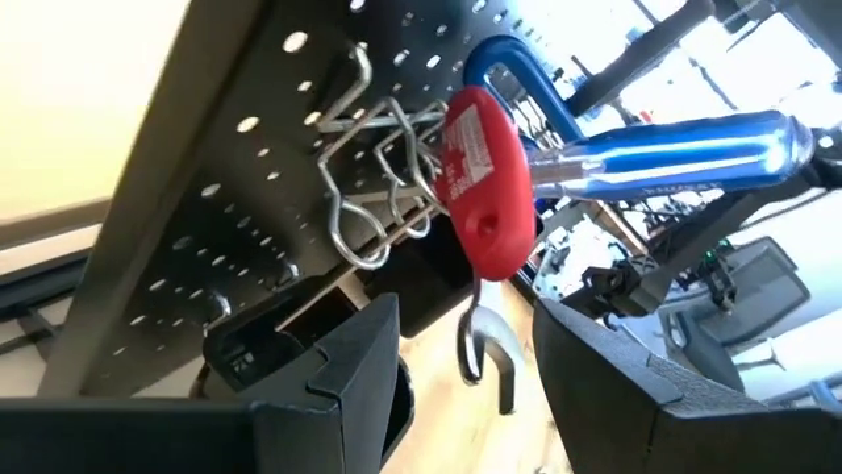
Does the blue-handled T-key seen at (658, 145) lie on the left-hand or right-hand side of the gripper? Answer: Right.
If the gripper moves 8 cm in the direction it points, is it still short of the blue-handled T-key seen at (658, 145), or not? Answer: Nope.
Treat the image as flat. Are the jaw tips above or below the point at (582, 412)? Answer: Above.
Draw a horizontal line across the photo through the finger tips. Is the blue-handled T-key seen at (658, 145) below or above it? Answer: Above.
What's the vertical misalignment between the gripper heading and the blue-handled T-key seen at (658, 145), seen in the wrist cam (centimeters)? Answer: 3.8 cm up.
